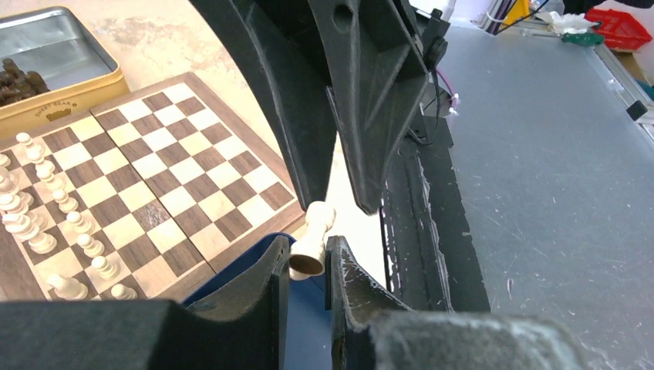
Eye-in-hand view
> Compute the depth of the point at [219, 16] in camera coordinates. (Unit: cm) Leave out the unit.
14.5
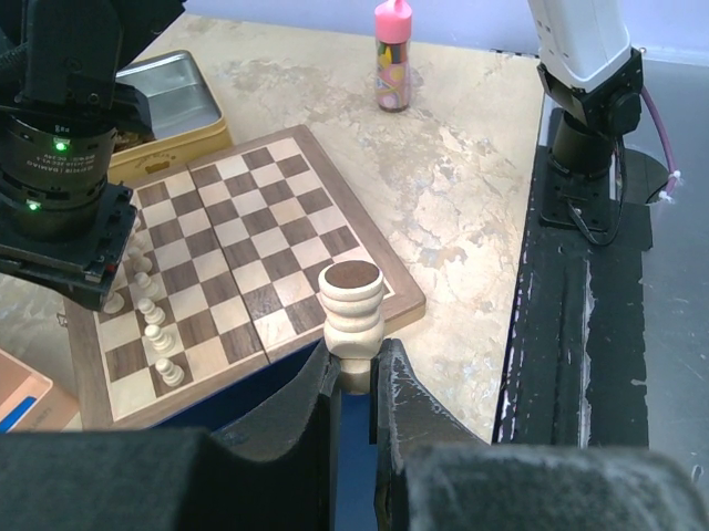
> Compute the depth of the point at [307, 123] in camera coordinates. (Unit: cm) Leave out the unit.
61.8
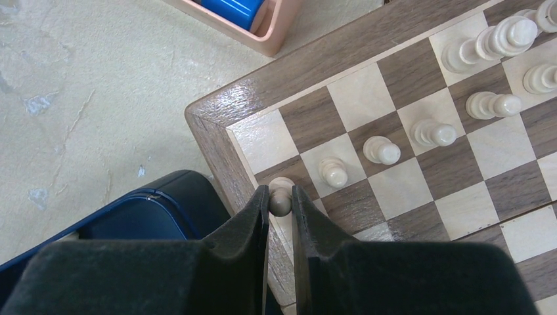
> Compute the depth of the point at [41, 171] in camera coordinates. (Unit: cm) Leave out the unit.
21.0
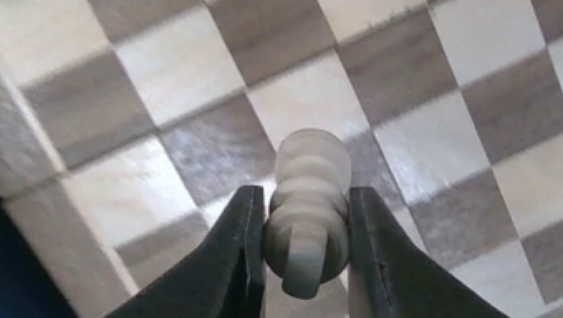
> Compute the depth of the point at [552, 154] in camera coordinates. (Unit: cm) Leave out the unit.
23.6
